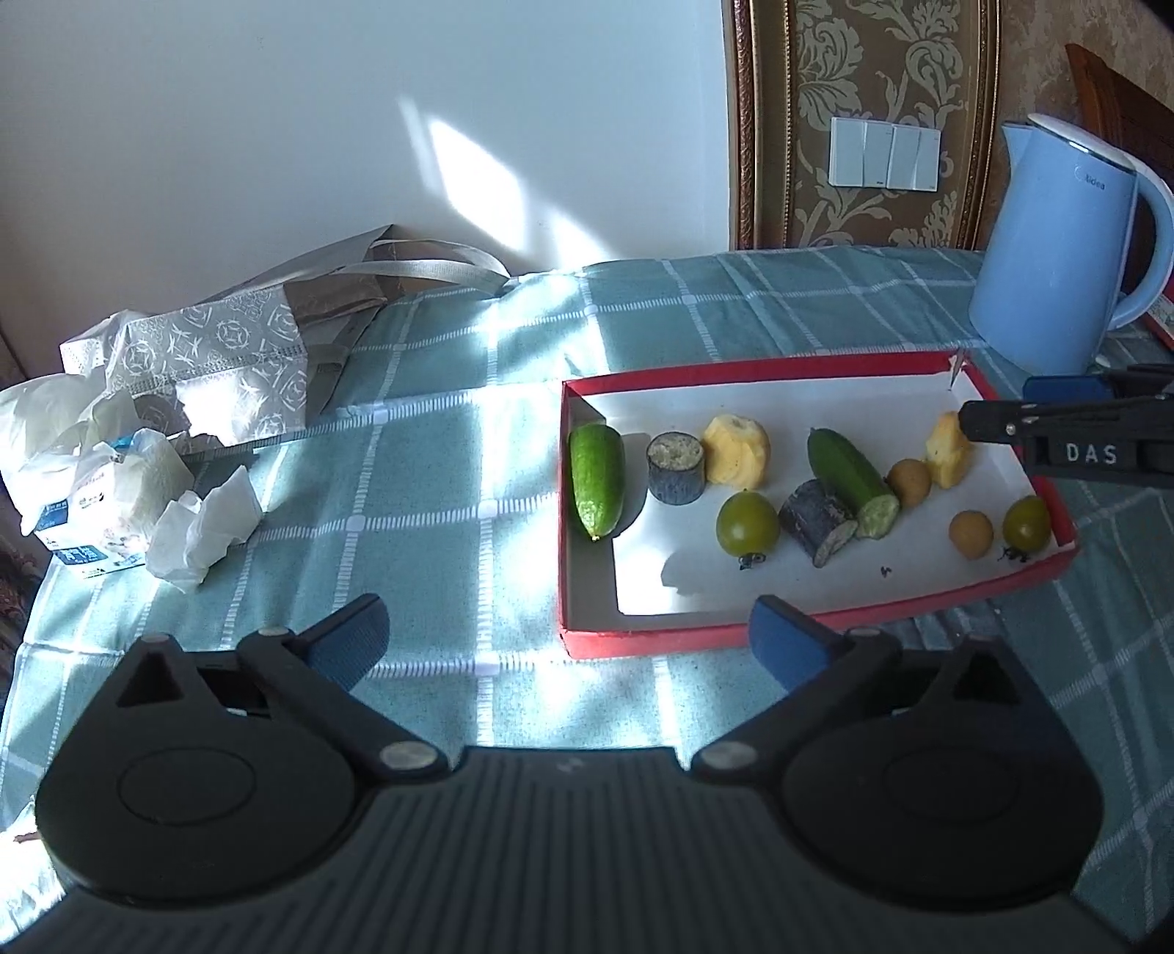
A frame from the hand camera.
Operator: If the wrist camera were aimed at the tan round fruit at pixel (x=972, y=534), which way should it pan to aim at the green tomato at pixel (x=748, y=521), right or left?
Robot: Left
Operator: A person facing toward the camera: which side of the green tomato at pixel (x=748, y=521) is the tan round fruit at pixel (x=972, y=534) on for them, right or left?
Robot: Left
